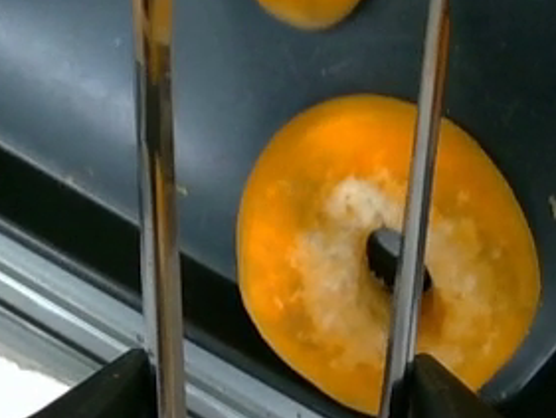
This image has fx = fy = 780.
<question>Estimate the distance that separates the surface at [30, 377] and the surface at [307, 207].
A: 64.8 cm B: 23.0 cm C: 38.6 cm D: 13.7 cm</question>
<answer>D: 13.7 cm</answer>
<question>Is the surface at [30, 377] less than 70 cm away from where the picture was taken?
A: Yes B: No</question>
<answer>A: Yes</answer>
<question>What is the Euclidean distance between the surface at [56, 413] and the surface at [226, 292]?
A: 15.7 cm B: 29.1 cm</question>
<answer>A: 15.7 cm</answer>
